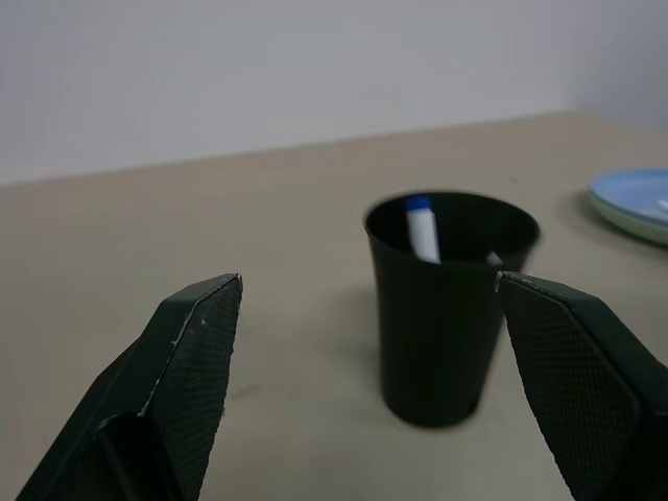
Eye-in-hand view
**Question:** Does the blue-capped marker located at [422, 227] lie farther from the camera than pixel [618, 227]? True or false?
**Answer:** false

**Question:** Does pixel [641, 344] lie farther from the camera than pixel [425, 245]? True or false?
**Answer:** false

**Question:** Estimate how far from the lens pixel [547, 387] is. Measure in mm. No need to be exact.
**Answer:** 80

